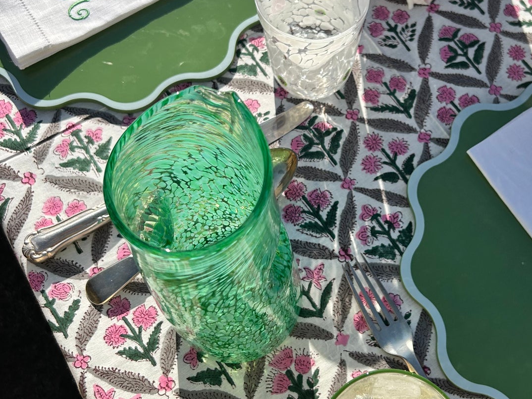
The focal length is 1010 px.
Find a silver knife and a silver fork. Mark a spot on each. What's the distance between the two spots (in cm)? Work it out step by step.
Silver knife: pixel (99, 215), depth ≈ 65.1 cm
Silver fork: pixel (403, 349), depth ≈ 63.6 cm
Offset across the image ≈ 21.3 cm
Depth offset = 65.1 - 63.6 = 1.5 cm
Total distance = sqrt(offset across the image^2 + depth offset^2) = sqrt(21.3^2 + 1.5^2) = 21.4 cm
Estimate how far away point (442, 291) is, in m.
0.658
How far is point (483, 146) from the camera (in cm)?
69.9
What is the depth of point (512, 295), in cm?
66.1
